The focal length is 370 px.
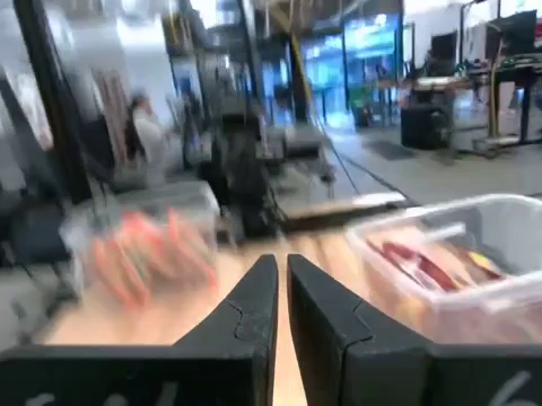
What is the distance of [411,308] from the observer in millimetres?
341

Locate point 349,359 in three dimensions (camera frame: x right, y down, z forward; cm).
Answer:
(1.3, 2.6, 6.2)

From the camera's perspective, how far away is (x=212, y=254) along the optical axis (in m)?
0.64

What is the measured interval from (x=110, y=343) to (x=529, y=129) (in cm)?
537.6

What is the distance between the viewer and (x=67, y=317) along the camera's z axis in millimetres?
565

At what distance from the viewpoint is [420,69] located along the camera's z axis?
15.945 feet

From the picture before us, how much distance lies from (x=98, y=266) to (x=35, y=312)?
139 millimetres

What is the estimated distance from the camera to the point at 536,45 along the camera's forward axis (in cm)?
428.6

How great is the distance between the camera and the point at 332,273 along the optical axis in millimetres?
636

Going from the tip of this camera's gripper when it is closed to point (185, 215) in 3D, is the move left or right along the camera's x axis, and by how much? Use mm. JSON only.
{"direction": "left", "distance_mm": 143}

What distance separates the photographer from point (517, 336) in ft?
1.19

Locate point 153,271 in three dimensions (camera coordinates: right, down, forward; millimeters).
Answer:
(-204, 118, 621)

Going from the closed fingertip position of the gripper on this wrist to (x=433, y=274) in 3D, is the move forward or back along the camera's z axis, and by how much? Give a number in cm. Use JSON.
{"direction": "forward", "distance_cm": 27.5}

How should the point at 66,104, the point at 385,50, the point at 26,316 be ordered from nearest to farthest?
the point at 26,316
the point at 66,104
the point at 385,50

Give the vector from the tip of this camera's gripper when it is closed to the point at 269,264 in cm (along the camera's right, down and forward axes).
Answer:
(-0.5, -0.3, -1.2)

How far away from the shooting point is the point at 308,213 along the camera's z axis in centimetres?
86.0

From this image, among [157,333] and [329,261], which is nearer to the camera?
[157,333]

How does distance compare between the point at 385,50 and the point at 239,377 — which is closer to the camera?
the point at 239,377

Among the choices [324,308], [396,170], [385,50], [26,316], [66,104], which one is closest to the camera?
[324,308]

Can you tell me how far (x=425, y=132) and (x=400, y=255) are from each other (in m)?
5.08

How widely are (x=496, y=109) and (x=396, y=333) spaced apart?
17.738 feet

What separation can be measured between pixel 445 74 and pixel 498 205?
4980 mm

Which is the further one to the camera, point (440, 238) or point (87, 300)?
point (87, 300)

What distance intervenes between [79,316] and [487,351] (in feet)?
2.12

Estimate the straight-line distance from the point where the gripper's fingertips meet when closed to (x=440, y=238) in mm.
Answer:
426

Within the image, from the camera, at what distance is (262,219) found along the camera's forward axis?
2.659 feet

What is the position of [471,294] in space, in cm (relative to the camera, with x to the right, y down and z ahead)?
(16.4, 7.6, 30.8)
